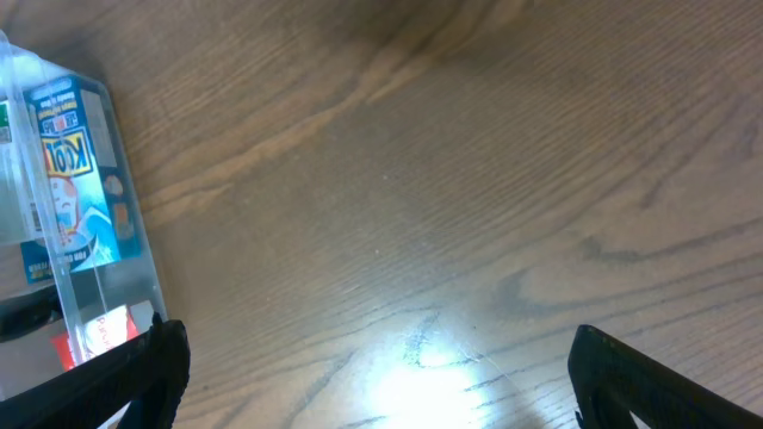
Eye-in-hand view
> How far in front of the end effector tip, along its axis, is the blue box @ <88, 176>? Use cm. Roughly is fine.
25cm
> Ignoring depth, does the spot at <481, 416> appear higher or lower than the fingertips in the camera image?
Lower
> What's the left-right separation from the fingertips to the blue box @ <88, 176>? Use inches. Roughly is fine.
Left 10in
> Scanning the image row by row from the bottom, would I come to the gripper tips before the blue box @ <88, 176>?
Yes
